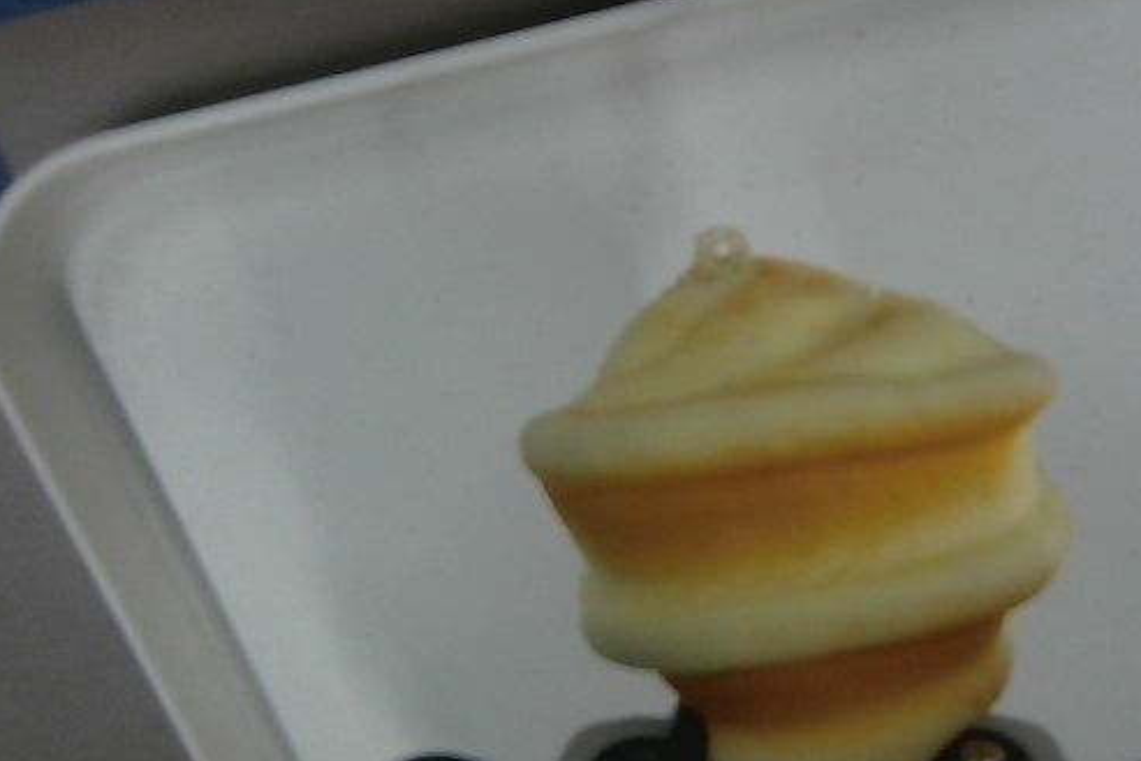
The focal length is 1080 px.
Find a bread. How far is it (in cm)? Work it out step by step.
Position in the image: (801, 493)
Endpoints: (621, 336), (1003, 685)
Size in the image = sqrt((1003 - 621)**2 + (685 - 336)**2) = 517 px
Actual size ~ 5.4 cm
Depth = focal length * actual size / size in the image = 1080 * 5.4 / 517 = 11.3 cm
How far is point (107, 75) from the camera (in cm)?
17.0
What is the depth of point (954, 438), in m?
0.107
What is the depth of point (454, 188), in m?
0.178
